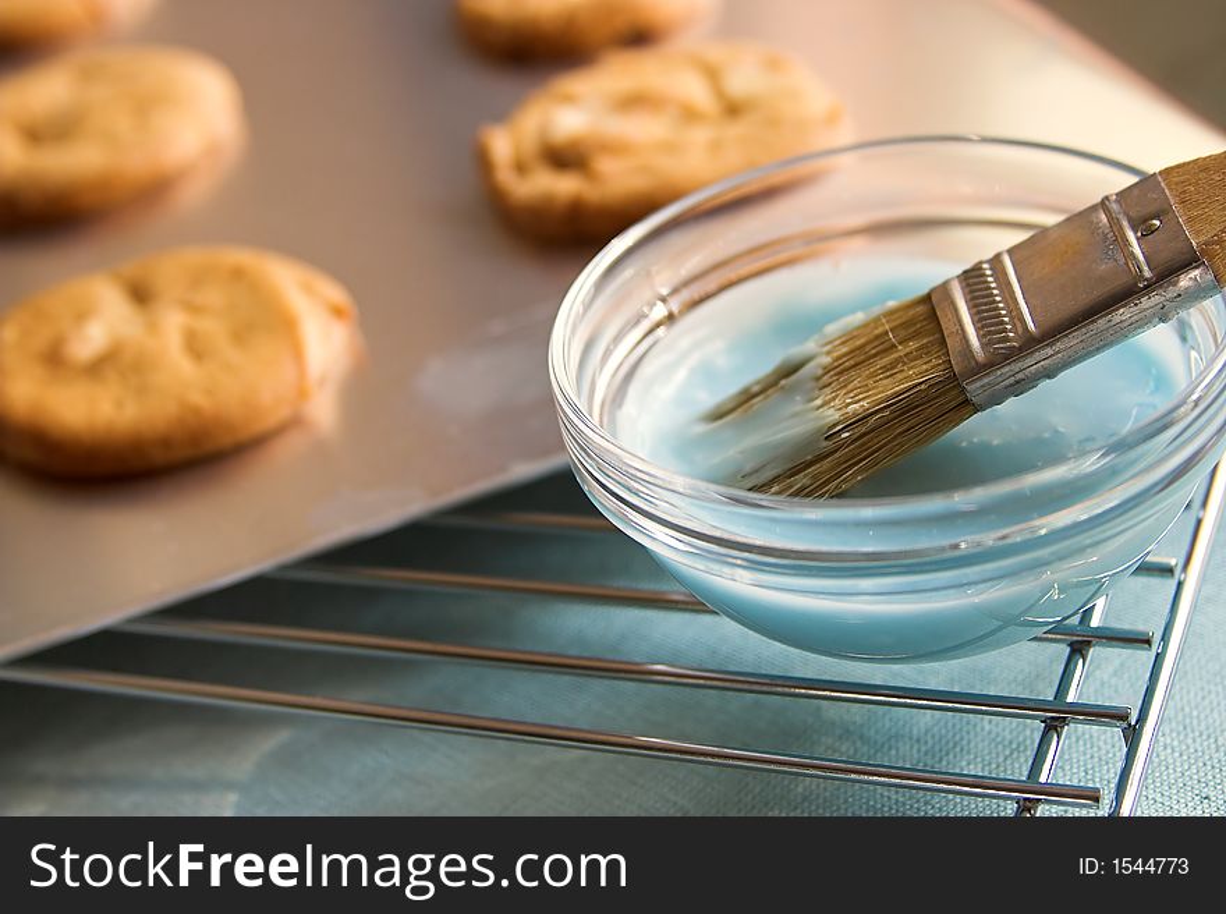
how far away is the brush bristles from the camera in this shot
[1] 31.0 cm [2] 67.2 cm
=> 1
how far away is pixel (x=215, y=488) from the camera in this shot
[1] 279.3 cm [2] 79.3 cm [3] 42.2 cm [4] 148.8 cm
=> 3
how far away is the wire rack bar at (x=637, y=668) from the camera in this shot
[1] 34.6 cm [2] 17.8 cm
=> 1
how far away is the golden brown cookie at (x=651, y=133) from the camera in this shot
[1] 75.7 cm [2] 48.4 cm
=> 2
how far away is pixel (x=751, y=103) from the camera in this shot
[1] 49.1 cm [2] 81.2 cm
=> 1
